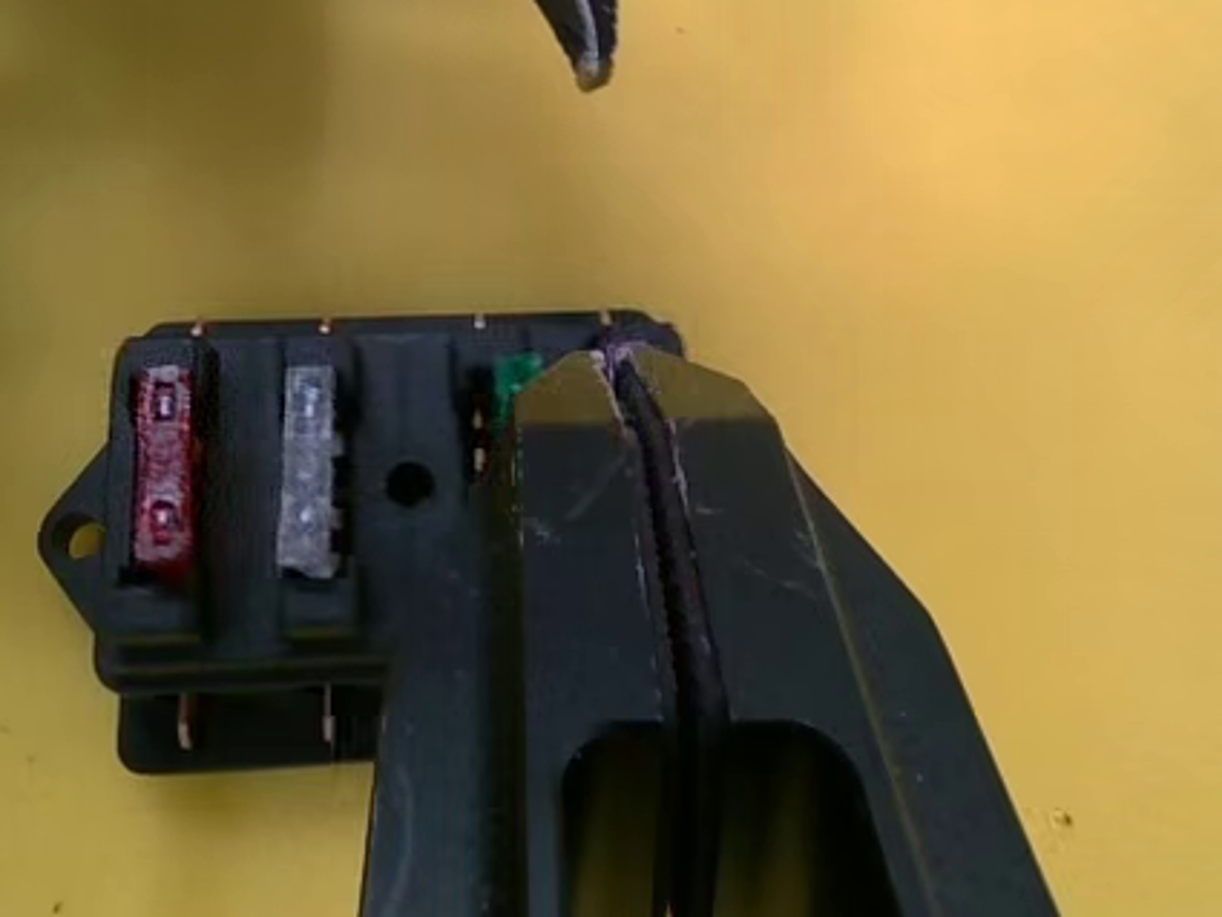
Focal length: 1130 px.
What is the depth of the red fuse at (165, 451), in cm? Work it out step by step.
Physical size ≈ 2.3 cm
Endpoints: (163, 579), (167, 366)
Size in pixels = sqrt((167 - 163)^2 + (579 - 366)^2) = 213 px
Depth = focal length * physical size / size in pixels = 1130 * 2.3 / 213 = 12.2 cm
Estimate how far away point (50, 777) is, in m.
0.122
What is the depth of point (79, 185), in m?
0.145
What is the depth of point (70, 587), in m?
0.129
